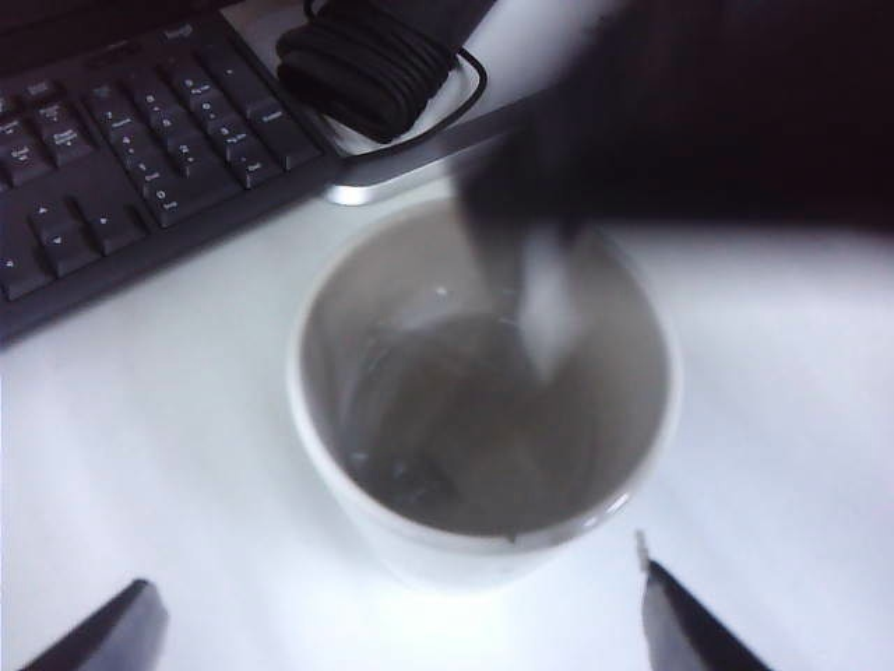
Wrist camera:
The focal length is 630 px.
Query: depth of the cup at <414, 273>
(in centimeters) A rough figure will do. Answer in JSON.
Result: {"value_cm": 16}
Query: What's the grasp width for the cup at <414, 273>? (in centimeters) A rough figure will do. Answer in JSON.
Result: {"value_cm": 8}
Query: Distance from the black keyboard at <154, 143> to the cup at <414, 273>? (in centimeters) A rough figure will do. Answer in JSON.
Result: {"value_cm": 19}
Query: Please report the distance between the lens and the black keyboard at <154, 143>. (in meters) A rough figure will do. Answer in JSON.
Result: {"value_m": 0.29}
